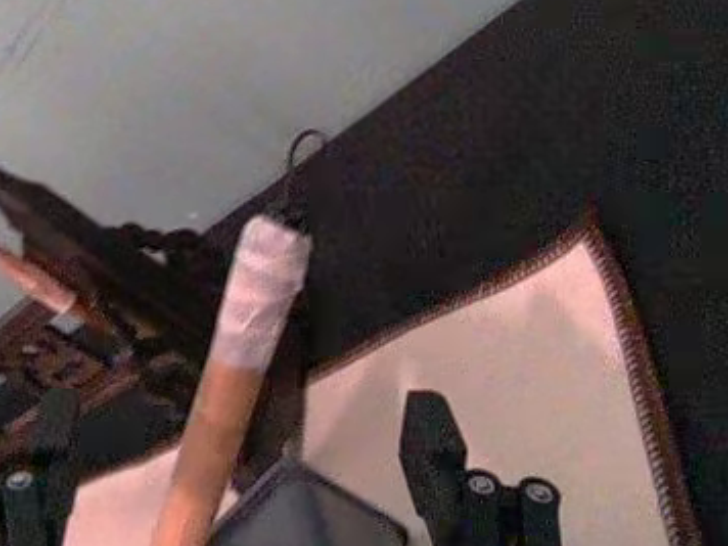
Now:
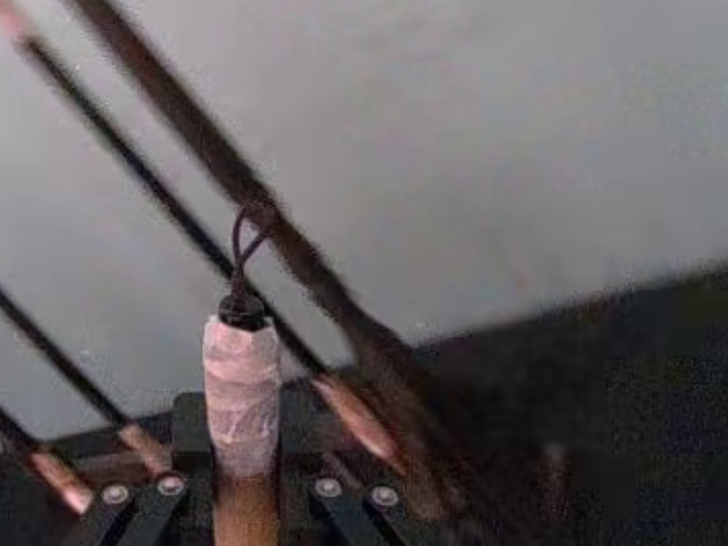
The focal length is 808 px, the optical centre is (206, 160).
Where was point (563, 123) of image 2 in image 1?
out of view
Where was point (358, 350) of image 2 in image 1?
[9, 210]
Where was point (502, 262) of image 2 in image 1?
[238, 132]
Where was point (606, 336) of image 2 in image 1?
[333, 171]
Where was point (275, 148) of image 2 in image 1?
out of view
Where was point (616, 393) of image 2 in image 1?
[338, 217]
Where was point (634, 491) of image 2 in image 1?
[348, 295]
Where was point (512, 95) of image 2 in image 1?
out of view
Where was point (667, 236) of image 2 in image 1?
[365, 63]
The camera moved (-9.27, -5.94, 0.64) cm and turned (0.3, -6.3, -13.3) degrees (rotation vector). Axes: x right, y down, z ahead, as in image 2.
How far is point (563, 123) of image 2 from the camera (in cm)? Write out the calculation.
Match in image 1: out of view, so can't triangulate
Depth ≈ 38.1 cm
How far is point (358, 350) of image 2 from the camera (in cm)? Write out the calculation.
Match in image 1: (9, 210)
Lens distortion: small
Without the rotation = (9, 210) rotated by (-0.3, 6.3, 13.3) degrees = (94, 178)
Shift in x = 94 − 358 = -264 px
Pixels from centre = 94 − 206 = -112 px
Depth = (focal length × move right − pixels from centre × move ahead) ÷ shift = (808 × (-9.27) − (-112) × 0.64) ÷ (-264) = (-7490.16 − (-71.68)) ÷ (-264) = -7418.48 ÷ (-264) = 28.1 cm
